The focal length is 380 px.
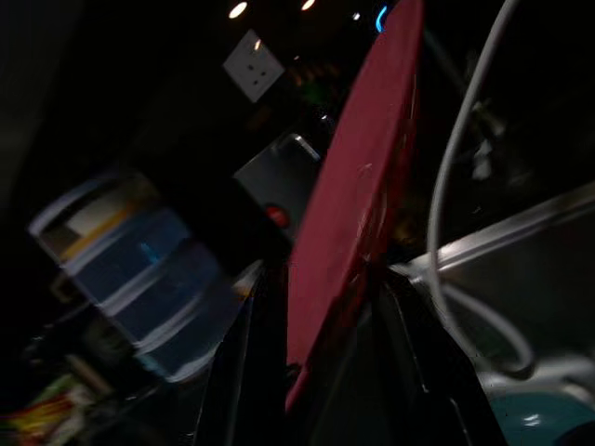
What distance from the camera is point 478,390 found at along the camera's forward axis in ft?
0.223

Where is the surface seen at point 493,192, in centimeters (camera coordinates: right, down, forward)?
(25.6, -2.9, 47.9)

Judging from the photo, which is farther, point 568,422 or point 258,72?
point 258,72

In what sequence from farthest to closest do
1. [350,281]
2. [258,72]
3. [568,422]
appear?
[258,72] → [568,422] → [350,281]

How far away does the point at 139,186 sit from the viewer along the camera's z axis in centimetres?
76.6

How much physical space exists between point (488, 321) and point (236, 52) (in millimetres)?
520

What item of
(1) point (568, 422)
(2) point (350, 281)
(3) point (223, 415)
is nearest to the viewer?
(3) point (223, 415)

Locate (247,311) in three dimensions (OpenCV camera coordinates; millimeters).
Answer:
(-10, 21, 83)

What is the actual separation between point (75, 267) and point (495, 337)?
73.0 cm

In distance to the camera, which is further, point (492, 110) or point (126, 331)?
point (126, 331)

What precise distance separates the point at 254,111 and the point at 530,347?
519 mm

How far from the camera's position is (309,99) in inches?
22.46

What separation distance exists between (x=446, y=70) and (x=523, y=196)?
0.561ft

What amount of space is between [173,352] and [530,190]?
698mm

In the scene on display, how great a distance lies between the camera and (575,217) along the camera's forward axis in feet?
1.276

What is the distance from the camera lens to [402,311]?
83 mm

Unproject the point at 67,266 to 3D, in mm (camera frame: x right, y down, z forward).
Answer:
(-446, 100, 736)

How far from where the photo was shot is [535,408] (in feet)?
1.427

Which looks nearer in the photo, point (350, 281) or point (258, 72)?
point (350, 281)

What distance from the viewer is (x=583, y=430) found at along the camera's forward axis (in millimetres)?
391

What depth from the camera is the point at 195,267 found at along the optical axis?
774 millimetres

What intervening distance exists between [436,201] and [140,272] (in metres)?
0.586

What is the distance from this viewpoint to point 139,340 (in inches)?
29.88
